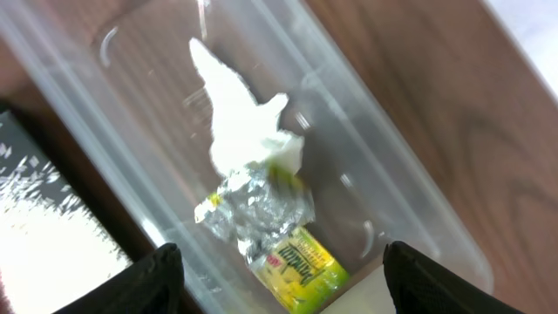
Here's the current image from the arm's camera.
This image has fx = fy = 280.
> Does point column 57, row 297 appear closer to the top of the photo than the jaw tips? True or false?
False.
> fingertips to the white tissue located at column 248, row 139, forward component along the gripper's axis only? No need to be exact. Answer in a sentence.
Along where the gripper points, the separation between its tips and the white tissue located at column 248, row 139 is 14cm.
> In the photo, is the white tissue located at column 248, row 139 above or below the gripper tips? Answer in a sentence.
In the photo, the white tissue located at column 248, row 139 is above the gripper tips.
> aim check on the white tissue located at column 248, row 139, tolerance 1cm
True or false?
False
